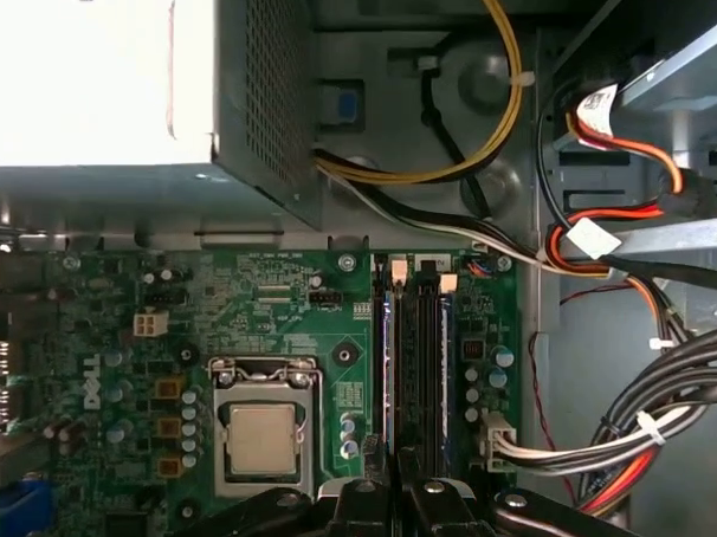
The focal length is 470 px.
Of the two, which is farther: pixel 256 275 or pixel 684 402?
pixel 256 275

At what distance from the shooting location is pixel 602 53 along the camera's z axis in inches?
6.83

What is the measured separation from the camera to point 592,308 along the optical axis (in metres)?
0.228

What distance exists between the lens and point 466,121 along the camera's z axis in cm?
22.7

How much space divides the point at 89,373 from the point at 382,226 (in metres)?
0.157

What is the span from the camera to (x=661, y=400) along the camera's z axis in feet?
0.536

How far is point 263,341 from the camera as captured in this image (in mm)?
220

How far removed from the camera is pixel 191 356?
220 mm

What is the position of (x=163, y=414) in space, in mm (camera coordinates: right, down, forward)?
(-92, 69, 220)

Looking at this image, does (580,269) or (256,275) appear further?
(256,275)

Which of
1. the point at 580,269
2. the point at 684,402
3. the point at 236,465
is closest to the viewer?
the point at 684,402

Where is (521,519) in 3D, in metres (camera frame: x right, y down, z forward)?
(0.034, 0.052, 0.096)

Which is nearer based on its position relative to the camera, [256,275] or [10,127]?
[10,127]

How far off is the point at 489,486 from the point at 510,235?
0.376ft

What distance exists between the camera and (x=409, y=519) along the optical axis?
0.347 ft

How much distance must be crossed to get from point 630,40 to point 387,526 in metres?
0.165

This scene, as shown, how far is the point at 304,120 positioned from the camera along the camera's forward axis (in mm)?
179

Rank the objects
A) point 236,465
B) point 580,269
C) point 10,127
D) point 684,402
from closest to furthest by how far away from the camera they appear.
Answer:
point 10,127
point 684,402
point 580,269
point 236,465

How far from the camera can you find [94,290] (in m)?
0.223

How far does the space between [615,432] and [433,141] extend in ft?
0.481

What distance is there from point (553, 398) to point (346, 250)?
0.408 feet

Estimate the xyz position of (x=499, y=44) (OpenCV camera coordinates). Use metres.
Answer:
(0.068, -0.108, 0.225)

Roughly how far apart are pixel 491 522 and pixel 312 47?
195mm
